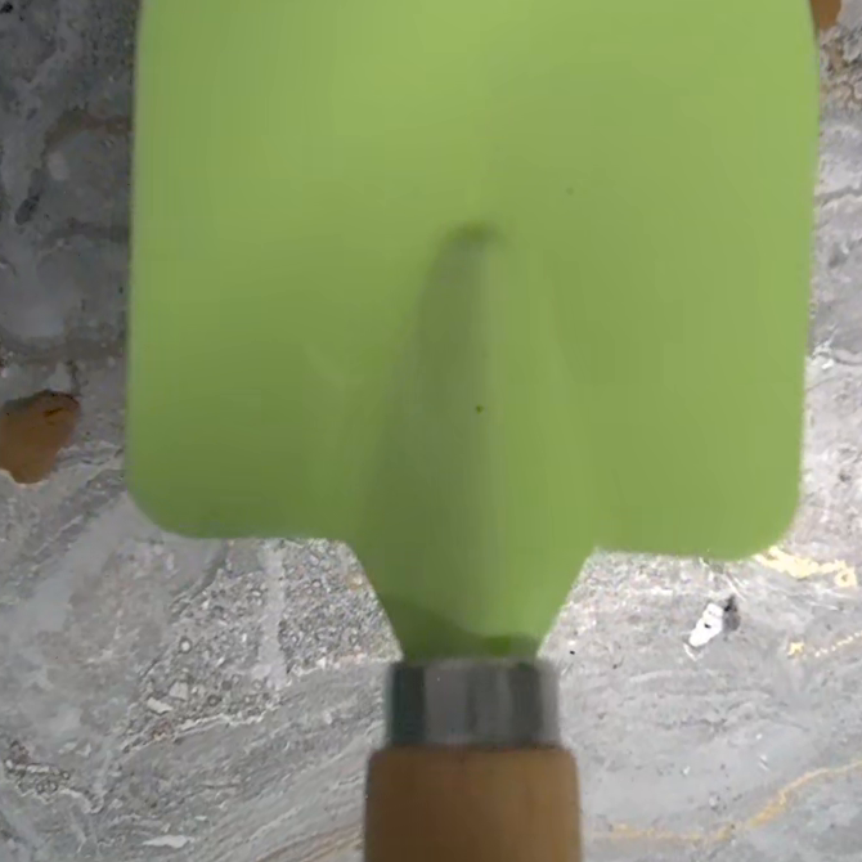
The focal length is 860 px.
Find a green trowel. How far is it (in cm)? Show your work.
Position in the image: (477, 143)
Opposite edges: (167, 526), (774, 539)
Apparent size = sqrt((774 - 167)**2 + (539 - 526)**2) = 607 px
True size ~ 6.5 cm
Depth = focal length * true size / apparent size = 860 * 6.5 / 607 = 9.2 cm
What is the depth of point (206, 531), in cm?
9.0
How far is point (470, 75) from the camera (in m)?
0.092
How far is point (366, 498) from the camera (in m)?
0.093
